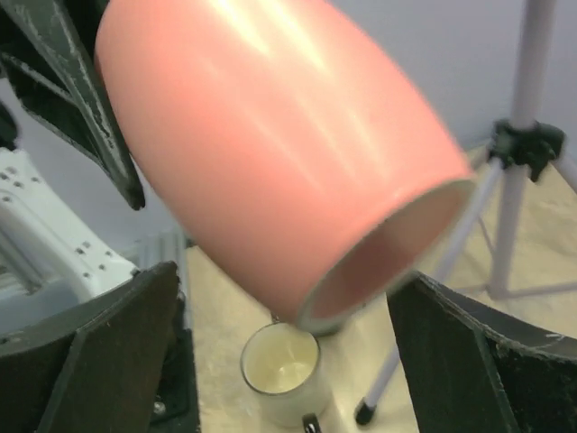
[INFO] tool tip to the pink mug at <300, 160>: 7.5 cm
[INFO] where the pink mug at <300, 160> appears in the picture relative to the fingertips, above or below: above
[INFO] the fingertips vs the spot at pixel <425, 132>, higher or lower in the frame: lower
